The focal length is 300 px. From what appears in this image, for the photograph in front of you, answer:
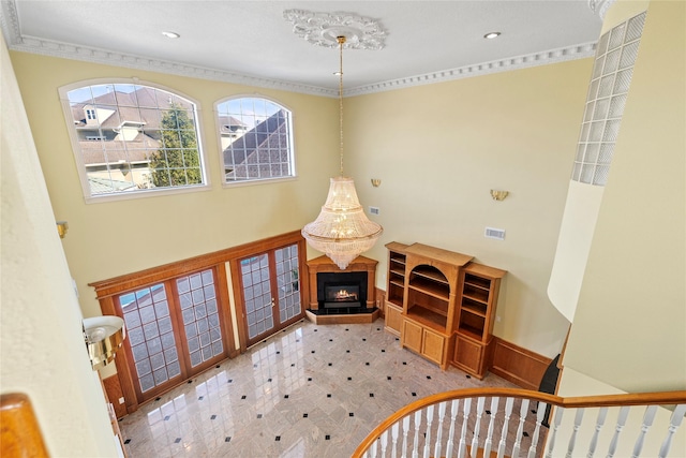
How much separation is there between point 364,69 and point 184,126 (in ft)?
9.99

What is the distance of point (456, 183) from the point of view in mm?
5465

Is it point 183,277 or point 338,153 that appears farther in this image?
point 338,153

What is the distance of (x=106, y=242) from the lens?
4289mm

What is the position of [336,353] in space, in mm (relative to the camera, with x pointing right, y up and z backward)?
(-143, -2557, -6246)

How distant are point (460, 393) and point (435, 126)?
177 inches

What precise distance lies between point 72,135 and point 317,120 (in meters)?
4.21

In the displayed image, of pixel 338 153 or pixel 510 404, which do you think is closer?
pixel 510 404

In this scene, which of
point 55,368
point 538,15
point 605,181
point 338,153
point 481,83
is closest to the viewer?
point 55,368

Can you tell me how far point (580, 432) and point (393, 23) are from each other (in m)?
4.12

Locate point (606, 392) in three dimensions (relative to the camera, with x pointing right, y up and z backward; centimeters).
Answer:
(210, -130, -242)

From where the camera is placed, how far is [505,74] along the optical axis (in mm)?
4551

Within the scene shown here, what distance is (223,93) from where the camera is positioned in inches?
202

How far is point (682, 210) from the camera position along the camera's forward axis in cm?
200

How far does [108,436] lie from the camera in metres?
1.43

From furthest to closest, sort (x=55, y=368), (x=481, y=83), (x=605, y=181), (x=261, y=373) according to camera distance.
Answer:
(x=261, y=373), (x=481, y=83), (x=605, y=181), (x=55, y=368)

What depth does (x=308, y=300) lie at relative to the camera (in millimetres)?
7414

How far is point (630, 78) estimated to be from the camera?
2221 millimetres

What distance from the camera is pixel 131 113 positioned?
14.5 ft

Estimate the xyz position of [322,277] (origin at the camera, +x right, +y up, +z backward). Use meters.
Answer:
(-0.50, -1.15, -7.25)

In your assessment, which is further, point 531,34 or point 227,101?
point 227,101

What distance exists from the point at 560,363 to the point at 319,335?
16.2 ft

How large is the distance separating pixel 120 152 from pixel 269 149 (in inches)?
99.2
